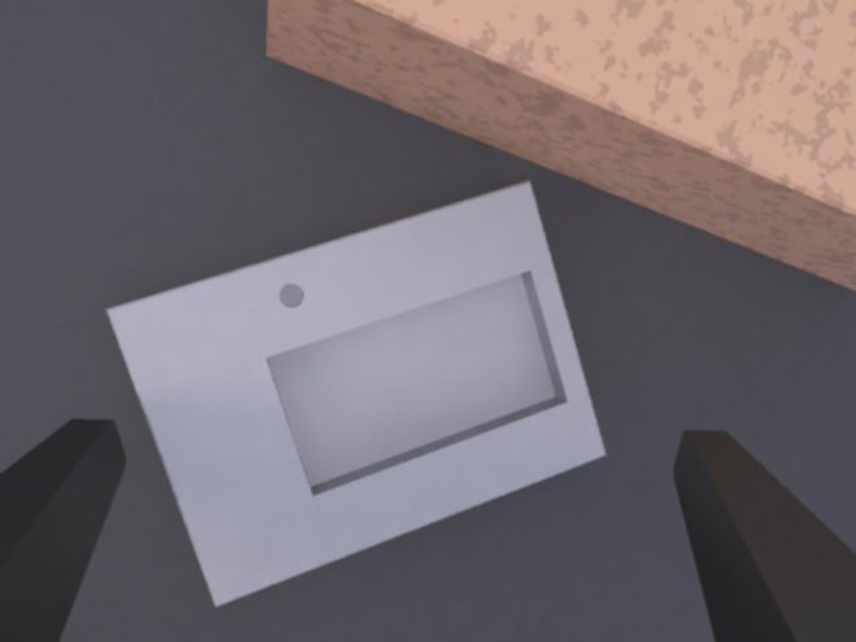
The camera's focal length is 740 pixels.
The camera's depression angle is 77°.
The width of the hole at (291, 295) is 0.5 cm.
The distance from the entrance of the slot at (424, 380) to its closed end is 0.7 cm.
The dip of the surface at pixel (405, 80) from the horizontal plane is 90°.
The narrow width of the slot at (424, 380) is 3.1 cm.
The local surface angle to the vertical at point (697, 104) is 90°.
